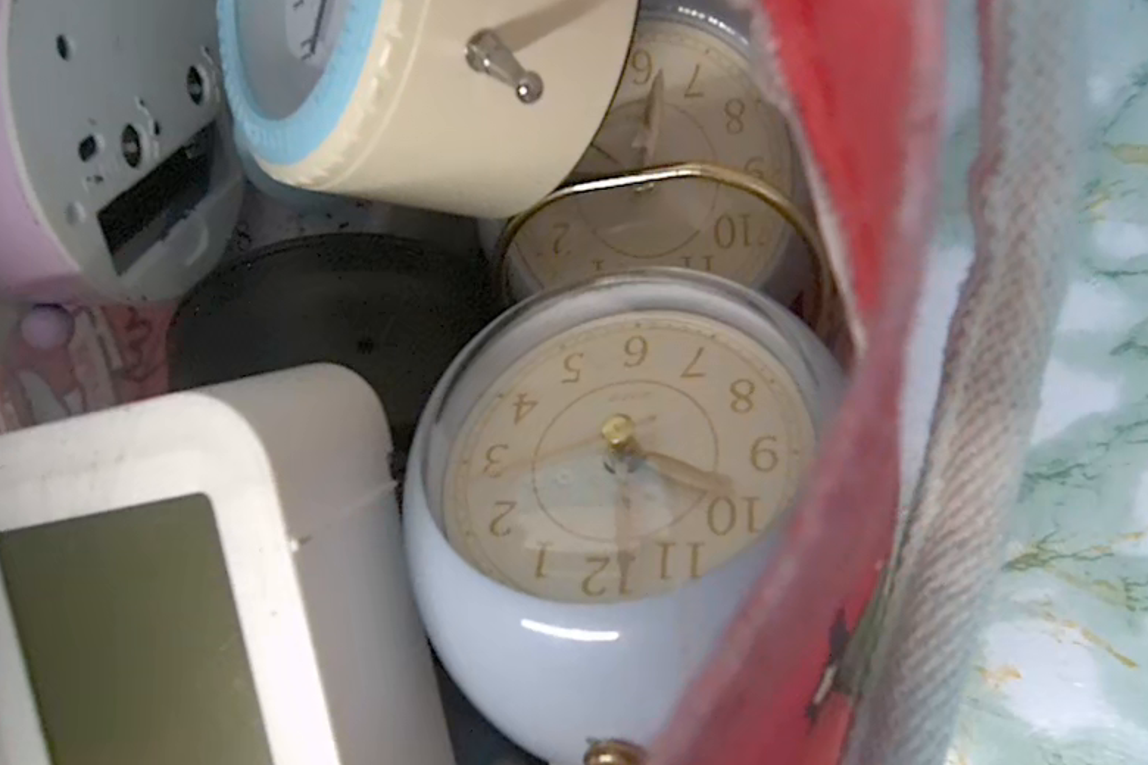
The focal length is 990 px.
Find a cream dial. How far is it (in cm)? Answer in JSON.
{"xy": [632, 452], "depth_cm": 17.3}
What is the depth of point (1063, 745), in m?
0.272
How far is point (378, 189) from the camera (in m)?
0.184
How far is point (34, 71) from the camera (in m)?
0.193
